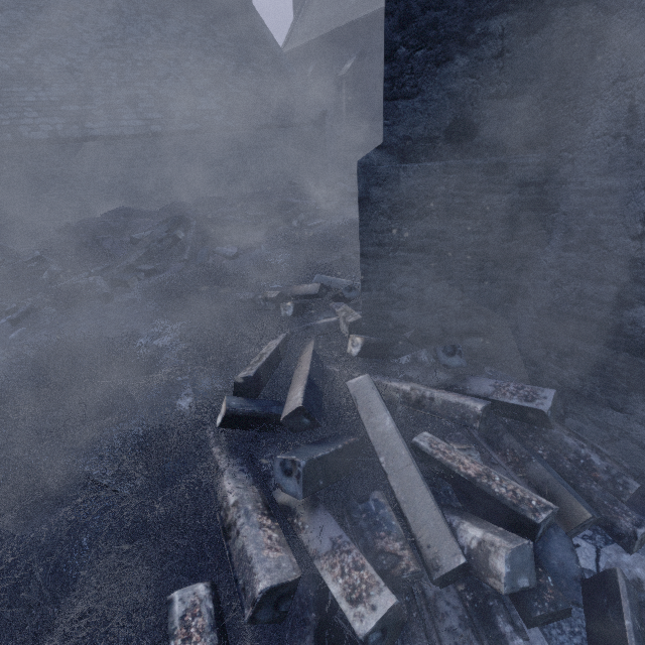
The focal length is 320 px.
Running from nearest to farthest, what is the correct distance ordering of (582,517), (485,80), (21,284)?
(582,517)
(485,80)
(21,284)

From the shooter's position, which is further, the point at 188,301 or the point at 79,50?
the point at 79,50

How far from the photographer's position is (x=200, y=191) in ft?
46.5

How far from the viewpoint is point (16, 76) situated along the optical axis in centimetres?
1132

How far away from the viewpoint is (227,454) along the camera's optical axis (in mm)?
2584

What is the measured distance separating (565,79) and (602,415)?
7.90ft

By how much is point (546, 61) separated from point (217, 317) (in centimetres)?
428

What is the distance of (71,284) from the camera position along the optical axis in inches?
234

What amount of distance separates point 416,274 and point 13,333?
6.21 metres

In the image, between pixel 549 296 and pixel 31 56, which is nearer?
pixel 549 296

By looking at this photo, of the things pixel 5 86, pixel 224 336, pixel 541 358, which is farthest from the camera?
pixel 5 86

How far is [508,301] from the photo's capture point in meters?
2.85

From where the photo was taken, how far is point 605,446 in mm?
2561

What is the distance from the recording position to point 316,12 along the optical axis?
20.5m

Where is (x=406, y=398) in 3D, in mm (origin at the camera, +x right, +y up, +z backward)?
(746, -674, -2857)

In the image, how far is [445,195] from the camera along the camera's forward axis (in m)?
2.59

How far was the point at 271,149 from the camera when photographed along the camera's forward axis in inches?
594

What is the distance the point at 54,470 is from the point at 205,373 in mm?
1559

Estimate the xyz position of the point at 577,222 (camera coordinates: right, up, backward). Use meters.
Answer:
(1.78, 0.70, -2.25)

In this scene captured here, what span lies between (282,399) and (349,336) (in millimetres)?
1064

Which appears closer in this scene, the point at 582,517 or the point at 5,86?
the point at 582,517

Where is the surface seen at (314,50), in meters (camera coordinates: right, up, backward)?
(-0.48, 17.15, -20.36)

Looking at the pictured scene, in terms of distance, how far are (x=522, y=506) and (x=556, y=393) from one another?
99cm
